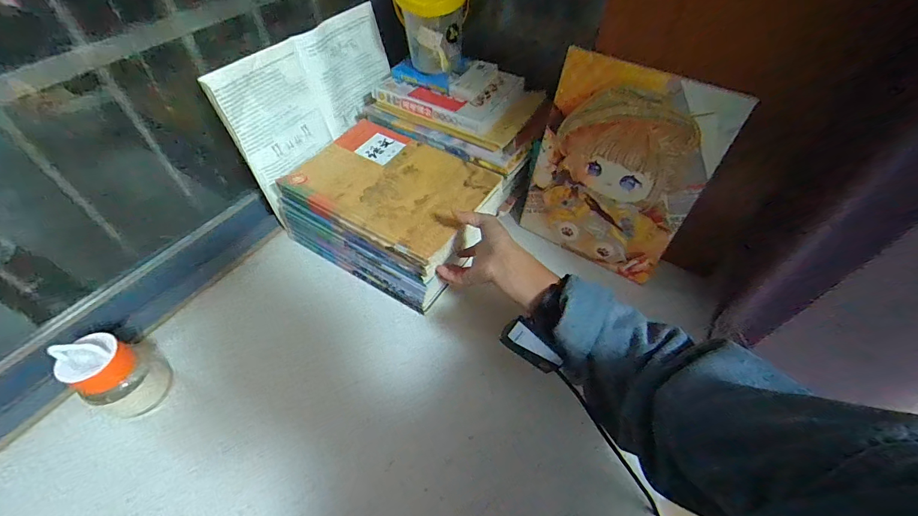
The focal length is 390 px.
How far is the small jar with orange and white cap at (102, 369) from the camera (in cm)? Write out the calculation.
Edge pixels: (47, 352), (173, 380)
True size ≈ 15.9 cm
Size in the image = √((173 − 47)² + (380 − 352)²) = 129 px
Depth = focal length × true size / size in the image = 390 × 15.9 / 129 = 48.1 cm
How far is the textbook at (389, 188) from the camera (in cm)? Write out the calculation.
Edge pixels: (276, 184), (502, 178)
True size ≈ 36.3 cm
Size in the image = √((502 − 276)² + (184 − 178)²) = 226 px
Depth = focal length × true size / size in the image = 390 × 36.3 / 226 = 62.6 cm
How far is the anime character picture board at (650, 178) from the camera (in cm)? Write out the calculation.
Edge pixels: (666, 72), (607, 269)
True size ≈ 30.0 cm
Size in the image = √((666 − 607)² + (269 − 72)²) = 206 px
Depth = focal length × true size / size in the image = 390 × 30.0 / 206 = 56.8 cm
